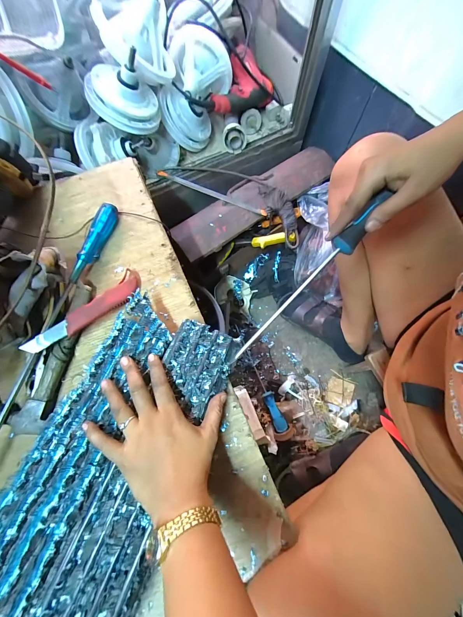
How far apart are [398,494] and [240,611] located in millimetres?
255

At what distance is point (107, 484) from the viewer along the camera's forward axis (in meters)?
0.263

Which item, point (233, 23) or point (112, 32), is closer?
point (112, 32)

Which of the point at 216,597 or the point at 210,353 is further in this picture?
the point at 210,353

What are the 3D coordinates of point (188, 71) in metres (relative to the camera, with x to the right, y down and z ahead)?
(-0.094, -0.514, 0.542)

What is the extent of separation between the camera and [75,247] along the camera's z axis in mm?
400

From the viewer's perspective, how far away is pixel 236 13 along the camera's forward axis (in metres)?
0.595

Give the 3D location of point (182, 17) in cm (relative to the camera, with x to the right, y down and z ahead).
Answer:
(-10.3, -60.8, 52.1)

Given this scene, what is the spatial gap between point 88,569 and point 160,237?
1.328 ft

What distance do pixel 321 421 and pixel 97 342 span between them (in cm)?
51.9

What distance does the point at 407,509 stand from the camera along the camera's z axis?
307 mm

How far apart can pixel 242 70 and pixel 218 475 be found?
0.835 meters

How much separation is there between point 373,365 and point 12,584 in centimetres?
59.6

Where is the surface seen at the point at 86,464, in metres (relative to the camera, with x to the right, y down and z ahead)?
(-0.156, 0.168, 0.268)

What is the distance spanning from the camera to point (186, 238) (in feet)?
1.849

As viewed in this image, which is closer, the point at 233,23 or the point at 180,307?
the point at 180,307

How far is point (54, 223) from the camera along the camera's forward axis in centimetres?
41.4

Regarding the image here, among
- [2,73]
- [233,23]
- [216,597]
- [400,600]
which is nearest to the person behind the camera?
[216,597]

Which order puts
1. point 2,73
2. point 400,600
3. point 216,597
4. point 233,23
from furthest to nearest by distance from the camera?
point 233,23 > point 2,73 > point 400,600 > point 216,597

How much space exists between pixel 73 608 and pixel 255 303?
61.2 cm

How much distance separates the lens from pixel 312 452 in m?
0.602

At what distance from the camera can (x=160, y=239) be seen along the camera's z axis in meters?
0.408

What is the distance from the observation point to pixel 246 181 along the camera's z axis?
632mm
